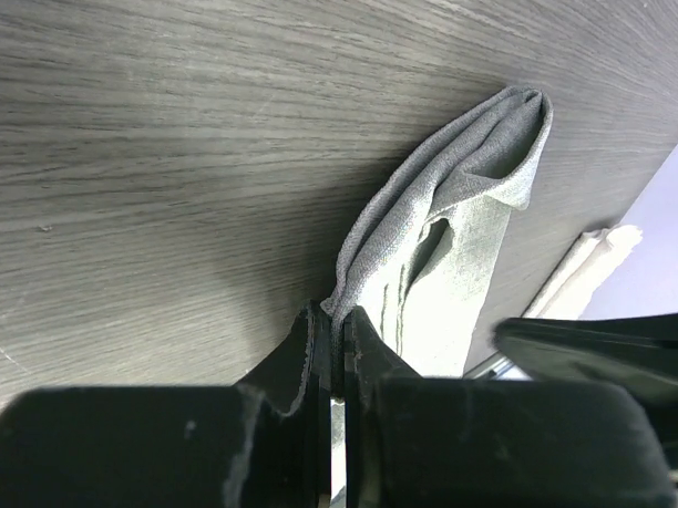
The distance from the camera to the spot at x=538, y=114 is 20.1 centimetres.
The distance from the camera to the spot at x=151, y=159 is 10.5 centimetres.
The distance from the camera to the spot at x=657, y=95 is 36.2 centimetres.
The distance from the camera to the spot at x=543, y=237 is 38.8 centimetres.
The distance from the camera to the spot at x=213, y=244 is 13.5 centimetres.
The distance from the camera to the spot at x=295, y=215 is 15.2 centimetres.
